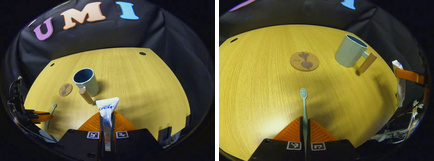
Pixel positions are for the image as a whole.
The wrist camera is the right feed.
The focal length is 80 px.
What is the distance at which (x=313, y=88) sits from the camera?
17.4 cm

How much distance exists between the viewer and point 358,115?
17.5 cm

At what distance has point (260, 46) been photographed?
7.86 inches

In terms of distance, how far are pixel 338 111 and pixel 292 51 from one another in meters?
0.227

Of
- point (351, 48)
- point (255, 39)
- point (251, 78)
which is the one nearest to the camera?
point (251, 78)

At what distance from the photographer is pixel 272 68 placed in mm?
168

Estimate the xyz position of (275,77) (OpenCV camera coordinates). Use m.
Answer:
(-0.111, -0.008, 0.156)

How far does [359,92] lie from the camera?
0.216 m

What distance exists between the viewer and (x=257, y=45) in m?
0.199

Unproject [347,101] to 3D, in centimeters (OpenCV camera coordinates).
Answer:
(5.0, 5.3, 18.6)

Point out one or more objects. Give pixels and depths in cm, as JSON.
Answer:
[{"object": "toothbrush", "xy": [303, 105], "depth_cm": 14.3}]

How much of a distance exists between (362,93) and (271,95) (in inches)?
8.97

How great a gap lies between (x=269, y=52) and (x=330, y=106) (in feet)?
0.787

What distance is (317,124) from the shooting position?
0.112 metres

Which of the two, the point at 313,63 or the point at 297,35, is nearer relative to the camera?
the point at 313,63

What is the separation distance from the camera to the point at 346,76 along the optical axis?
23.3 centimetres

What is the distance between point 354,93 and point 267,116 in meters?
0.209

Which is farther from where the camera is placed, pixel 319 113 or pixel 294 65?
pixel 294 65
